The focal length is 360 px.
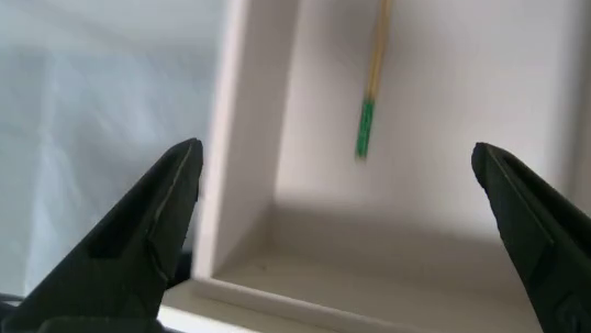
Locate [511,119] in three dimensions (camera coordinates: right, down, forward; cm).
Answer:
(24.2, -5.3, 39.1)

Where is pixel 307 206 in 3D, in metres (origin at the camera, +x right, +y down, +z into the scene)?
(0.015, 0.050, 0.459)

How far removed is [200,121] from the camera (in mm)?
895

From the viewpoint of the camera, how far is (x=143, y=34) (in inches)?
26.36

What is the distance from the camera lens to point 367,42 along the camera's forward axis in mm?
436

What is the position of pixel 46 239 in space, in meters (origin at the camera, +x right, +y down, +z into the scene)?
(-0.711, 0.208, 1.075)

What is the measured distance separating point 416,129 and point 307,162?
0.457 feet

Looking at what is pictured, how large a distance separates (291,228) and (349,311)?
6.96 inches

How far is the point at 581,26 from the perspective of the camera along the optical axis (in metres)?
0.367

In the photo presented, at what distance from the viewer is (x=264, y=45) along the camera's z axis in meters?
0.374

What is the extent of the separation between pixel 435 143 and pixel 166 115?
0.715m

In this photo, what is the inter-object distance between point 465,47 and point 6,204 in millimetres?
1156

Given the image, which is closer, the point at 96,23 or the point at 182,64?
the point at 96,23

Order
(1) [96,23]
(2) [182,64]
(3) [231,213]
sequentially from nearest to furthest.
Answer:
1. (3) [231,213]
2. (1) [96,23]
3. (2) [182,64]

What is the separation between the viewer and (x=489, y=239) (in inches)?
15.62

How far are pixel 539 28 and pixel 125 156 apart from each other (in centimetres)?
93.3

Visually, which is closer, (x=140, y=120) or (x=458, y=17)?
(x=458, y=17)

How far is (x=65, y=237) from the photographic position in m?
1.053

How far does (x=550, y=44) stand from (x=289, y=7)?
294 mm

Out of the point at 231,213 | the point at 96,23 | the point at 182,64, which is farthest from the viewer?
the point at 182,64

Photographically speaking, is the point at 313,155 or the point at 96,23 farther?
the point at 96,23

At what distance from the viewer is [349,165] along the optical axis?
44.4 cm

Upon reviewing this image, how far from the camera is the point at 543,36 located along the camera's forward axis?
0.380m
